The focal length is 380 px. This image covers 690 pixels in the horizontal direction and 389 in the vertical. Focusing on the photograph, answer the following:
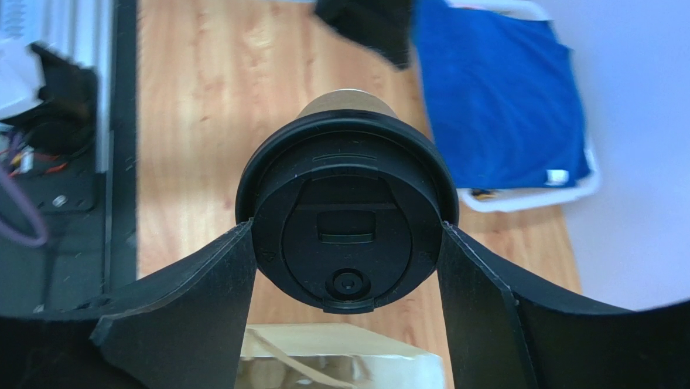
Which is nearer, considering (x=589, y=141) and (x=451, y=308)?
(x=451, y=308)

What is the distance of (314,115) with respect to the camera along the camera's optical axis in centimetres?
14.0

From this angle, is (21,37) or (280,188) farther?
(21,37)

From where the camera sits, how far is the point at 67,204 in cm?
46.7

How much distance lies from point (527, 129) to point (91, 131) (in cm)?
60.6

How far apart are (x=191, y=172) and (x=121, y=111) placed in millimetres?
129

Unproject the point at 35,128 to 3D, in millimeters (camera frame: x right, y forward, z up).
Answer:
(-314, 378, 67)

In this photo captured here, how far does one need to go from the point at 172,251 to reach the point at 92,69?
27.9cm

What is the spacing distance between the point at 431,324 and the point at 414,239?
48.1 centimetres

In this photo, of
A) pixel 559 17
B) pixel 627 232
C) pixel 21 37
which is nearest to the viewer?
pixel 21 37

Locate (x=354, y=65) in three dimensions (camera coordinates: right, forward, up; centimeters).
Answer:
(1.7, 64.2, 22.0)

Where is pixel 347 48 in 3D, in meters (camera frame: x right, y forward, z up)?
(0.005, 0.646, 0.251)

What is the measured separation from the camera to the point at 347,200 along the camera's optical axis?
0.14 meters

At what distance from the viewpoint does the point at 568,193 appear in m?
0.58

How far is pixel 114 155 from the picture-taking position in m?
0.51

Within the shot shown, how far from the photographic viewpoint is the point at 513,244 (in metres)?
0.65

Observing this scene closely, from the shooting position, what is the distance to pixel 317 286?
6.09 inches

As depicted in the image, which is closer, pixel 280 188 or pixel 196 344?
pixel 196 344

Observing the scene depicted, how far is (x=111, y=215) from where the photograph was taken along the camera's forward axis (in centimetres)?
49.5

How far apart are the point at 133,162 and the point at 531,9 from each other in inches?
26.94

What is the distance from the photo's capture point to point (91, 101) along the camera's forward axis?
0.50 m

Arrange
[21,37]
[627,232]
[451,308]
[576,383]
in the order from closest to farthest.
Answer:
[576,383]
[451,308]
[21,37]
[627,232]

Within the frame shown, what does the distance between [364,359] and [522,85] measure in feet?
1.59
